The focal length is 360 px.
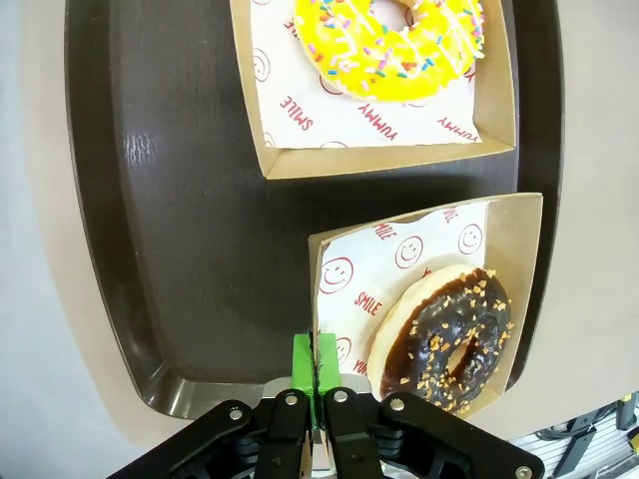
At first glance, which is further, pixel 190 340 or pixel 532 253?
pixel 190 340

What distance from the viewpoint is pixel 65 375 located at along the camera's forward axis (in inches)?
10.19

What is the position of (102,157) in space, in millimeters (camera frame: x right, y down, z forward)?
(-131, -53, 187)

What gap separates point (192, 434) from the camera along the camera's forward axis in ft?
0.269

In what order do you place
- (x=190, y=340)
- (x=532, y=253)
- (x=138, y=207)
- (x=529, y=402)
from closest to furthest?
(x=532, y=253) < (x=138, y=207) < (x=190, y=340) < (x=529, y=402)

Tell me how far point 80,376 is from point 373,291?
0.904 feet

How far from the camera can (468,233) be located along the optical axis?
176mm

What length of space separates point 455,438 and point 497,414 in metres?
0.262

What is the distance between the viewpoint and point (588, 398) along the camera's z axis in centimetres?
28.6

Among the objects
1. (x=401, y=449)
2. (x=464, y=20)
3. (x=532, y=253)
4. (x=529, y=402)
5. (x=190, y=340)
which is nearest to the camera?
(x=401, y=449)

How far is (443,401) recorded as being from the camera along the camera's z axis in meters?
0.169

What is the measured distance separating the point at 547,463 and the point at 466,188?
74.2 centimetres

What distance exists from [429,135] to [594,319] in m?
0.231

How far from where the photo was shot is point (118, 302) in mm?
210

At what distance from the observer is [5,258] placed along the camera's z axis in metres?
0.219

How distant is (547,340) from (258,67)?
11.49 inches

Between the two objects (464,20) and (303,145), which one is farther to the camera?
(303,145)

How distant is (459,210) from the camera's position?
0.554 feet

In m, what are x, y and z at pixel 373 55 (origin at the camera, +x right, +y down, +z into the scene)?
(0.025, -0.085, 0.145)

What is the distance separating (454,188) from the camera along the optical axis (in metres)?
0.207

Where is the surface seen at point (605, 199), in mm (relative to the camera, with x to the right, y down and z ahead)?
(219, -35, 213)

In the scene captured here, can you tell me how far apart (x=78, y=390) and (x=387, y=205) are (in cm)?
31.4

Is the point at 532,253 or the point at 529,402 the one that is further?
the point at 529,402
